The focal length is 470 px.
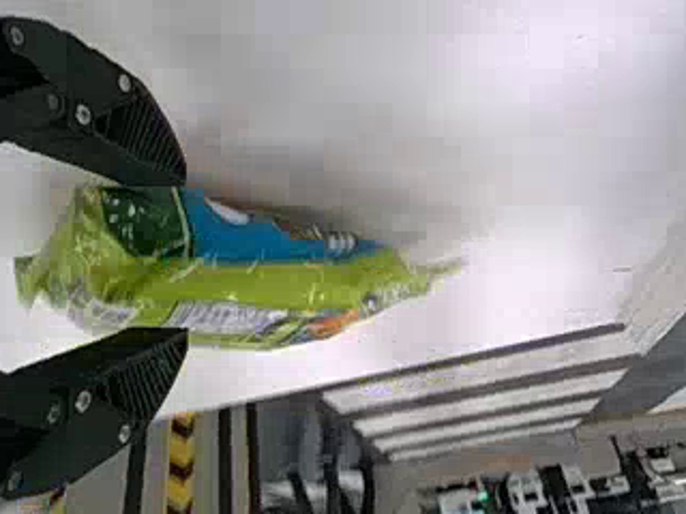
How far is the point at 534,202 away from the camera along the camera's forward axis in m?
0.320

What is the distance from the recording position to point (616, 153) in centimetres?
28.6

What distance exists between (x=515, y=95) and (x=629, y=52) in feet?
0.179

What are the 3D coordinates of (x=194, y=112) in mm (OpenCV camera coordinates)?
(-69, -67, 214)

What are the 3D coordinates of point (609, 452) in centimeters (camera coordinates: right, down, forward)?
(327.9, 241.5, 571.2)

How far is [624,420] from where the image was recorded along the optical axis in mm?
5524

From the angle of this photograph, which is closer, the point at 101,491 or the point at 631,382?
the point at 101,491

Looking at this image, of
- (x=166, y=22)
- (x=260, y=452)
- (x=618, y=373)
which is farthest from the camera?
(x=260, y=452)

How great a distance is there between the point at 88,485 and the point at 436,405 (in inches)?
100.19

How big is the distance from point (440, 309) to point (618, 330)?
2926 millimetres

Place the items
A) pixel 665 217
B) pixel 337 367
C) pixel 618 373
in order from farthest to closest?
pixel 618 373 > pixel 337 367 > pixel 665 217

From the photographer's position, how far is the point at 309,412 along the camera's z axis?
3.484m

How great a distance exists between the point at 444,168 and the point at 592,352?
3.380 meters

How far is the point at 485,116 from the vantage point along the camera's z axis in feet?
0.810

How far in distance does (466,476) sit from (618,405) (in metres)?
3.016

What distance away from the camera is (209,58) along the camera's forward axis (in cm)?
19.4

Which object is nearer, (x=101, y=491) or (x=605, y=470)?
(x=101, y=491)

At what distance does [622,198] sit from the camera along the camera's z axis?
1.079 feet

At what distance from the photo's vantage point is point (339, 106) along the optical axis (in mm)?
226

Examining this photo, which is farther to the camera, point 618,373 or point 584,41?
point 618,373

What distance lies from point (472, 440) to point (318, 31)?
5846mm

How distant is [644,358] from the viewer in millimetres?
3456

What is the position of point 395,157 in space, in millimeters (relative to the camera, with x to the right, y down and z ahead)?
(29, -56, 262)
